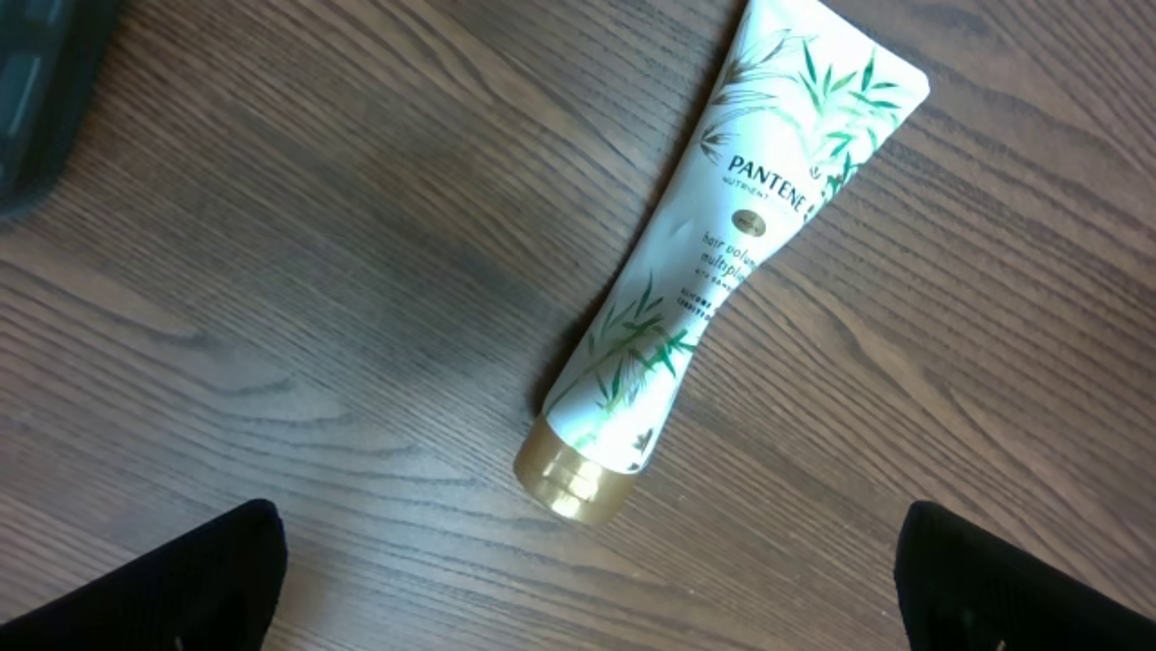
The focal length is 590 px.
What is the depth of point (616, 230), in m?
0.246
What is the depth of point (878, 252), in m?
0.257
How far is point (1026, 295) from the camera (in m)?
0.269
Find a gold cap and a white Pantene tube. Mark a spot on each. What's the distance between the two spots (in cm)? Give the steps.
Gold cap: at (580, 489), depth ≈ 22.5 cm
White Pantene tube: at (817, 93), depth ≈ 20.7 cm
Offset across the image ≈ 16.7 cm
Depth offset = 22.5 - 20.7 = 1.8 cm
Distance = sqrt(offset across the image^2 + depth offset^2) = sqrt(16.7^2 + 1.8^2) = 16.8 cm
